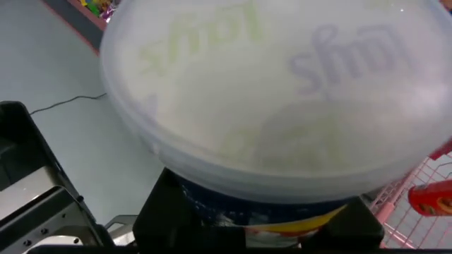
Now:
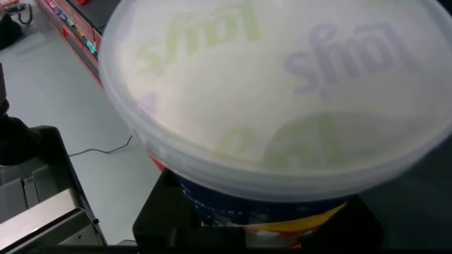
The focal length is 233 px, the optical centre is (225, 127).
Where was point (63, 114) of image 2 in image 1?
[41, 68]
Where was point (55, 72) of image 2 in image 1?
[23, 28]
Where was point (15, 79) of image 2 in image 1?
out of view
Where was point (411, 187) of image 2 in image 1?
out of view
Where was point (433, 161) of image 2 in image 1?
out of view
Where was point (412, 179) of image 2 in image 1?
out of view
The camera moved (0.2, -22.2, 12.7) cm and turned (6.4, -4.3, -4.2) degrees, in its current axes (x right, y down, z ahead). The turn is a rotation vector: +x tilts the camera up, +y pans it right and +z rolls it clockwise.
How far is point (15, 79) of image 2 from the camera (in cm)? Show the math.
Same point in image 1: out of view, so can't triangulate
Depth ≈ 186.3 cm
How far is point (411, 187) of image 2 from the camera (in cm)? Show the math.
Same point in image 1: out of view, so can't triangulate
Depth ≈ 24.6 cm
